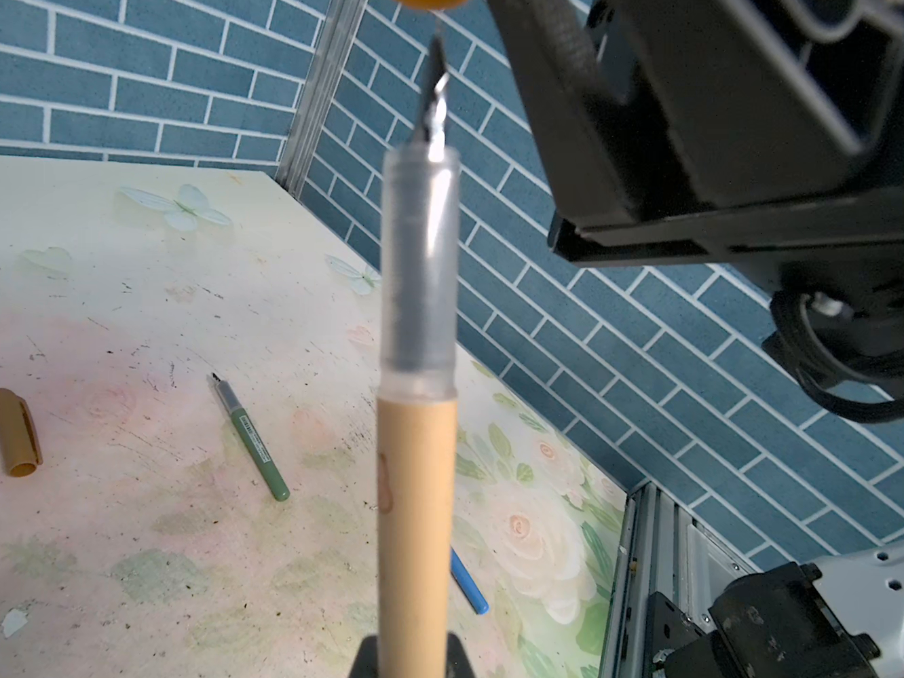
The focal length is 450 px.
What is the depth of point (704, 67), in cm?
6.8
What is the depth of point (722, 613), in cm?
34.1
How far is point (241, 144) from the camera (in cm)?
67.5
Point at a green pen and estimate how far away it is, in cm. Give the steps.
Location: (236, 410)
Edge pixels: (216, 375), (284, 499)
Apparent span = sqrt((284 - 216)^2 + (499 - 375)^2) = 141 px
Actual span: about 11.7 cm
Distance = focal length * actual span / apparent span = 450 * 11.7 / 141 = 37.3 cm
